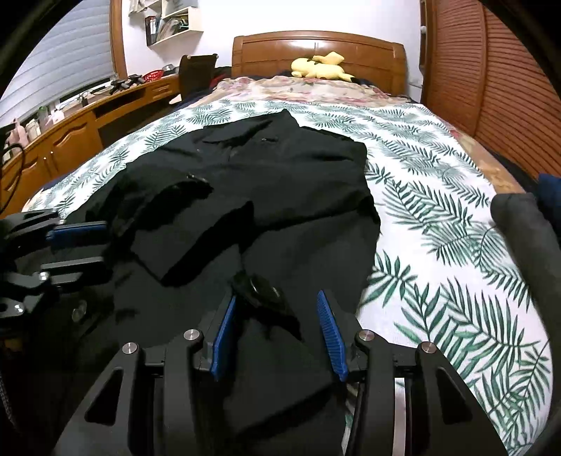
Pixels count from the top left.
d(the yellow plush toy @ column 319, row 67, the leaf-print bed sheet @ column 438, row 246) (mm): 1685
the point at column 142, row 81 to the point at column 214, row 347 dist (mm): 2048
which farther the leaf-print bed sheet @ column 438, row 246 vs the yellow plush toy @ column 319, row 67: yellow plush toy
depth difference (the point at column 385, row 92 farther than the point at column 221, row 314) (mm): 1201
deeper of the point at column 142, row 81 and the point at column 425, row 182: point at column 142, row 81
